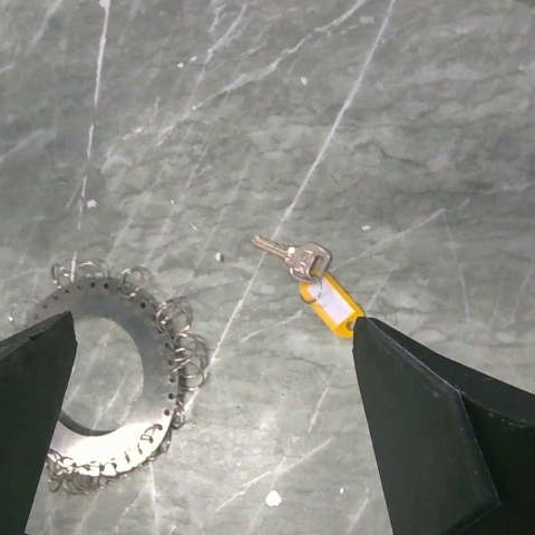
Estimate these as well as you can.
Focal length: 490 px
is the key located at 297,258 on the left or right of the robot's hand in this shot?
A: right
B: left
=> A
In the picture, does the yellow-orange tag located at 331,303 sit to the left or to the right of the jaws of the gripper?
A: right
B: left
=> A
